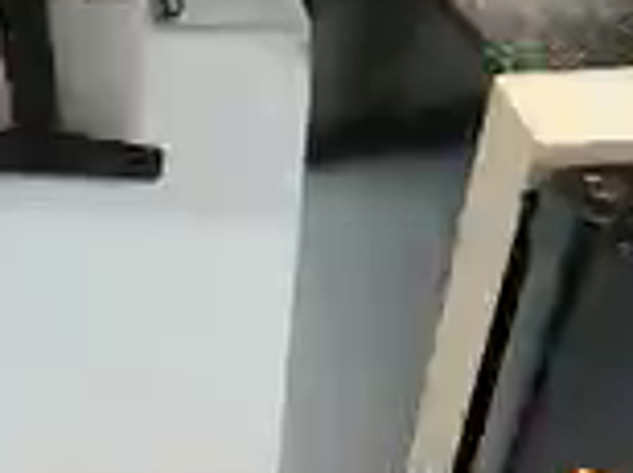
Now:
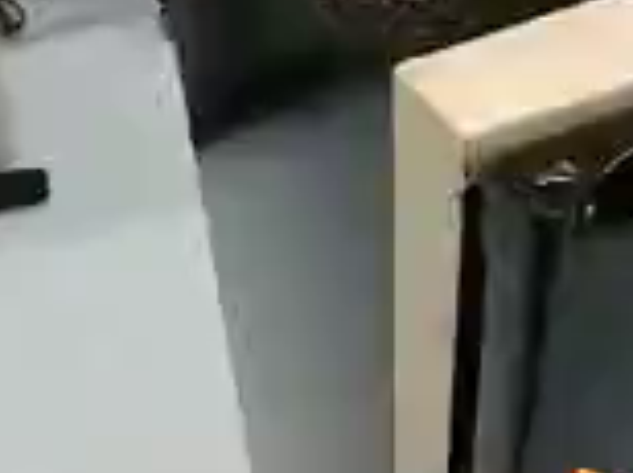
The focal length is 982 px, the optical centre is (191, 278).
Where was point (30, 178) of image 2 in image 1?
[147, 155]
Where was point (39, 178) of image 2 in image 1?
[155, 157]
